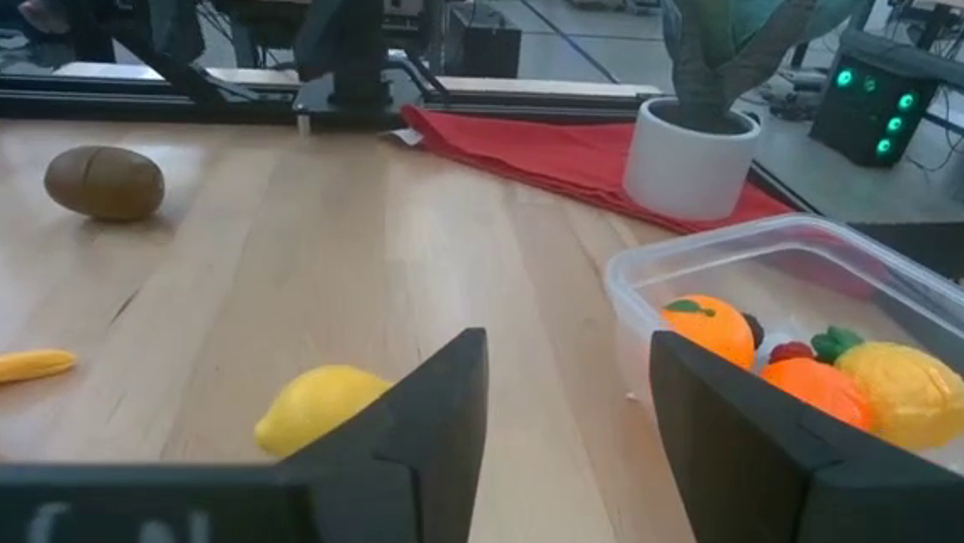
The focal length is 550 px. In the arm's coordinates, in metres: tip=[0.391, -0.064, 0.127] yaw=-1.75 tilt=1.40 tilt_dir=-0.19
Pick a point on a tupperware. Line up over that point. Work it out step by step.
Tupperware: pixel (818, 338)
Where the gripper would land: below the image
Offset right in the image ≈ 0.171 m
Offset up in the image ≈ 0.161 m
Image right, in the arm's axes = (cos(yaw), sin(yaw)) = (cos(-1.75), sin(-1.75)) = (-0.178, -0.984)
Image up, in the arm's axes = (-sin(yaw), cos(yaw)) = (0.984, -0.178)
Move = offset right × image right + offset up × image up = 0.171 × (-0.178, -0.984) + 0.161 × (0.984, -0.178) = (0.128, -0.197) m
New position = tip + move = (0.391, -0.064) + (0.128, -0.197) = (0.519, -0.261) m
Length of the move = √(0.128² + (-0.197)²) = 0.235 m
Lined up to begin with (within 0.02 m)? 0.235 ≥ 0.02, so no
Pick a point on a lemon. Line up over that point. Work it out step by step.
Lemon: pixel (323, 408)
Where the gripper would land: below the image
Offset right in the image ≈ -0.078 m
Offset up in the image ≈ 0.077 m
Image right, in the arm's axes = (cos(yaw), sin(yaw)) = (cos(-1.75), sin(-1.75)) = (-0.178, -0.984)
Image up, in the arm's axes = (-sin(yaw), cos(yaw)) = (0.984, -0.178)
Move = offset right × image right + offset up × image up = -0.078 × (-0.178, -0.984) + 0.077 × (0.984, -0.178) = (0.090, 0.063) m
New position = tip + move = (0.391, -0.064) + (0.090, 0.063) = (0.481, -0.001) m
Length of the move = √(0.090² + 0.063²) = 0.110 m
Lined up to begin with (within 0.02 m)? 0.110 ≥ 0.02, so no
